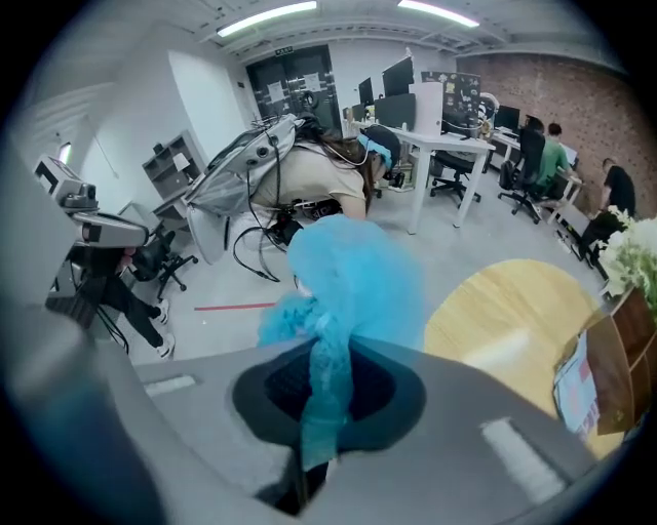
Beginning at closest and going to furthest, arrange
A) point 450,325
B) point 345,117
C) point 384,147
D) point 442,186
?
point 450,325, point 384,147, point 442,186, point 345,117

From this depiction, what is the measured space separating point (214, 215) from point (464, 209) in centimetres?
167.9

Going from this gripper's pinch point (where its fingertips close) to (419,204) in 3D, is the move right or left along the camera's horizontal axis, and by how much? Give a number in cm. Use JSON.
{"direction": "right", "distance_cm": 64.1}

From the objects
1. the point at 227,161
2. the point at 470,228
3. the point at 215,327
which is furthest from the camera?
the point at 470,228

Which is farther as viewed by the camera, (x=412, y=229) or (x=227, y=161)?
(x=412, y=229)

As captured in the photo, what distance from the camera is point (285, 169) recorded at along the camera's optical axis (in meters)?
0.419

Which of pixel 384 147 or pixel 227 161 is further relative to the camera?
pixel 384 147

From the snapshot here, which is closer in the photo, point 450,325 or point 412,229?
point 450,325

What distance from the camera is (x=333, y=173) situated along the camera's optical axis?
0.455 metres

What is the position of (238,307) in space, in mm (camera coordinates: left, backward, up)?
(715, -1046, -381)

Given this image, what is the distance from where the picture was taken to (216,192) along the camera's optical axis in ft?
1.243

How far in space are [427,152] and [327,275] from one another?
1.065 m

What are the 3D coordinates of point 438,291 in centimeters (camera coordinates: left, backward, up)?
(-69.2, -88.0, -22.4)

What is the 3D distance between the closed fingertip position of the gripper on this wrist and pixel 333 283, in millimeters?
36

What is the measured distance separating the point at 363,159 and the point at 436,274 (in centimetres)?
90.4

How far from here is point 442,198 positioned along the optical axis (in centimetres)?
152.3

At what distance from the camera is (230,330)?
3.056 ft

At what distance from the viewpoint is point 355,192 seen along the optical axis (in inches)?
19.20

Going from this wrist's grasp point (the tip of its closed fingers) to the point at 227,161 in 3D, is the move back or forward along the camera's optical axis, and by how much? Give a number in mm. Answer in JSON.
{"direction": "forward", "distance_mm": 216}

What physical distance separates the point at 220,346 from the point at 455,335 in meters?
1.296

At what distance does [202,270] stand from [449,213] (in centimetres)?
267.0

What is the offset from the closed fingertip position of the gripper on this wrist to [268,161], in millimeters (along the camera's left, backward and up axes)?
(172, -268, 322)

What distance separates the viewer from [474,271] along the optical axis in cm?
90.6

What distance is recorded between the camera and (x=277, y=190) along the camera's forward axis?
0.448 m

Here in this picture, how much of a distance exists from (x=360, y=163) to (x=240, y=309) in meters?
1.198

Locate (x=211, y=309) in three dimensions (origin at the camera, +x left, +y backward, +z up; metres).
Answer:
(1.003, -1.064, -0.433)

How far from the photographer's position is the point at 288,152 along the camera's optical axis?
1.329 feet
